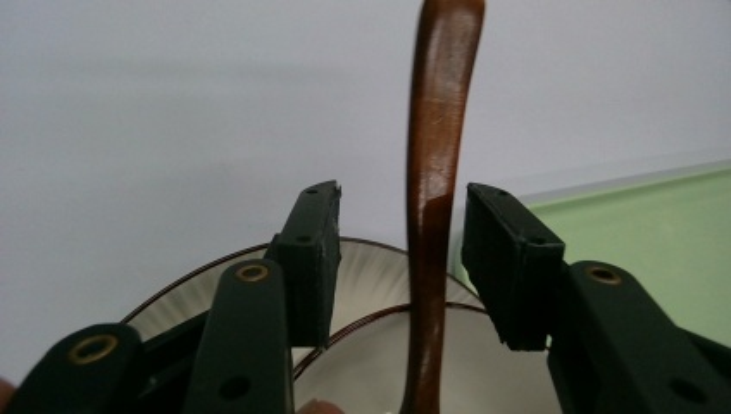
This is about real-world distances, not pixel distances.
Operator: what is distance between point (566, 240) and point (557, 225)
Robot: 11 mm
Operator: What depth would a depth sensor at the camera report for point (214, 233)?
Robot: 169 mm
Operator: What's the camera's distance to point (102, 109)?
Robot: 173 mm
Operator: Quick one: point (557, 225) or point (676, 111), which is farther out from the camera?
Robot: point (676, 111)
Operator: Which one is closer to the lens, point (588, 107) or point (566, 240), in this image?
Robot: point (566, 240)
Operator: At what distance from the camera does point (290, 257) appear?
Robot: 76 mm
